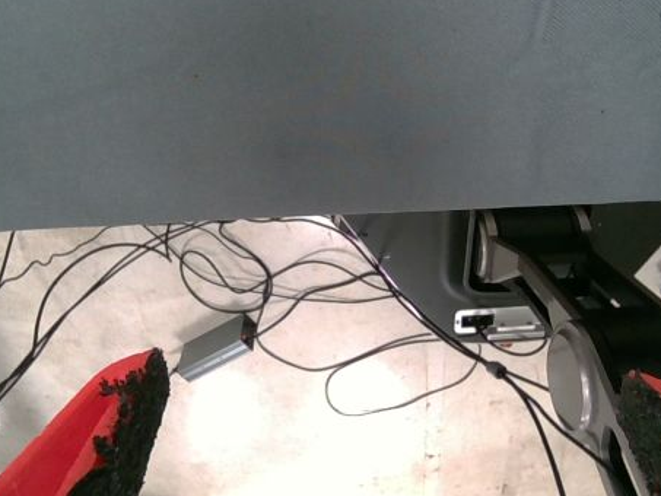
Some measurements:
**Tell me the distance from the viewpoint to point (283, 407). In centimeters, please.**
It's about 166.2 cm away.

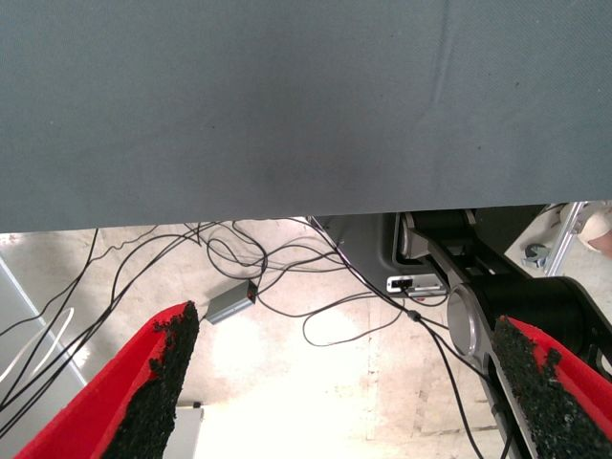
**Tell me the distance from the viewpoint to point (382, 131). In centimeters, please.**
It's about 21.9 cm away.

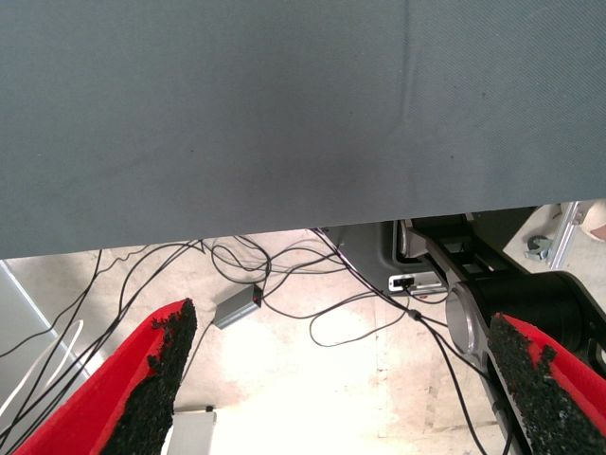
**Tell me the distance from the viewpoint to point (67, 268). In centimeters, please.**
It's about 136.2 cm away.

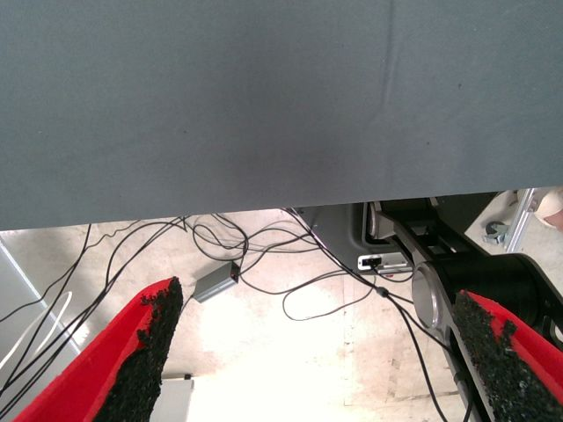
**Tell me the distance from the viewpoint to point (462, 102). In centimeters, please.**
It's about 21.4 cm away.

